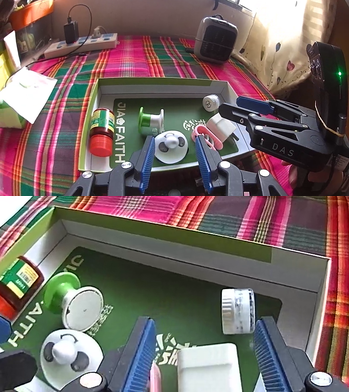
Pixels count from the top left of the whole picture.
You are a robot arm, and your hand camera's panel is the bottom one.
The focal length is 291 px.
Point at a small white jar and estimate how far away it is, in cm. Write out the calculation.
Pixel: (239, 311)
Edge pixels: (237, 288), (239, 334)
Size in the image = √((239 - 237)² + (334 - 288)²) = 46 px
True size ≈ 2.6 cm
Distance = focal length × true size / size in the image = 291 × 2.6 / 46 = 16.4 cm
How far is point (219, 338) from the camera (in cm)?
17.5
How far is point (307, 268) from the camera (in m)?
0.18
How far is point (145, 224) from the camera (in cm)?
21.0
